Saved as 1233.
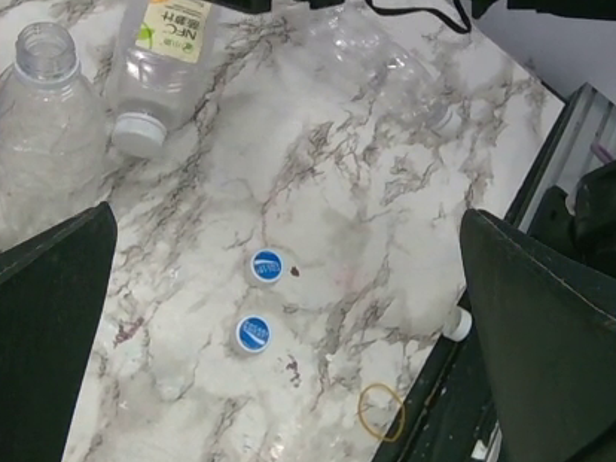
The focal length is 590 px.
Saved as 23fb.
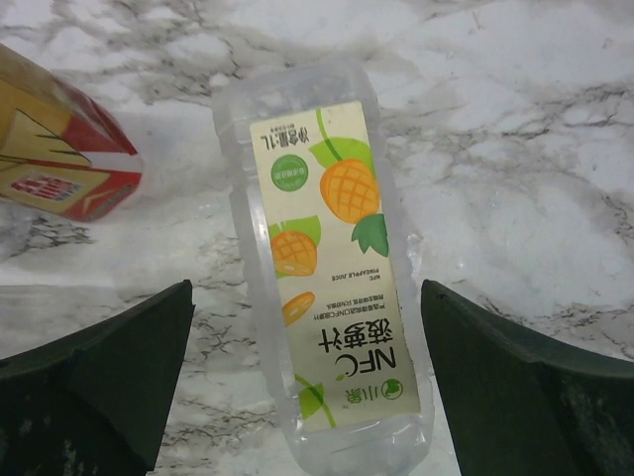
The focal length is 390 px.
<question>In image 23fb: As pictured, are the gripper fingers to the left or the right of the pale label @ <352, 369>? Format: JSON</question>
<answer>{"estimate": "left"}</answer>
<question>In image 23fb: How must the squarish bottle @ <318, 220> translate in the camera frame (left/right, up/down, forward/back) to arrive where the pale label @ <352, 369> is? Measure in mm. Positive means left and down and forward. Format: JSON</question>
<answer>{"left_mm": -15, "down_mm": 62, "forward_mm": 0}</answer>
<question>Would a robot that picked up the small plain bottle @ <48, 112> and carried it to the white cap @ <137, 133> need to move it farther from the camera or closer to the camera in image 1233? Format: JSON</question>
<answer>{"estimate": "farther"}</answer>
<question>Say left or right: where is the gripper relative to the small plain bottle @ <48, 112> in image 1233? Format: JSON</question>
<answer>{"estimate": "right"}</answer>
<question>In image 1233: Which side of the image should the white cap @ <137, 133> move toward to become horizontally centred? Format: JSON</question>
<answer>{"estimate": "right"}</answer>
